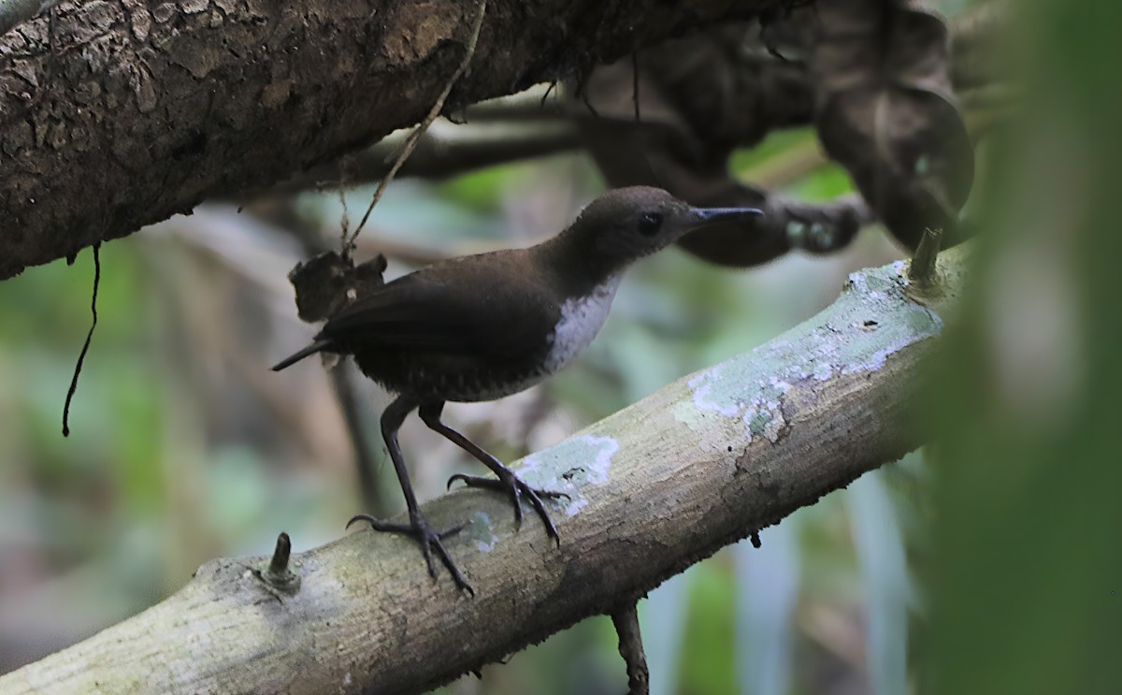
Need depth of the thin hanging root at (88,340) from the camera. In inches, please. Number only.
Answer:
12.5
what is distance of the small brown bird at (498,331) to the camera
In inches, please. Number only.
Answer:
12.6
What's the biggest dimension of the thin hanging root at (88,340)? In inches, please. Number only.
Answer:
1.6
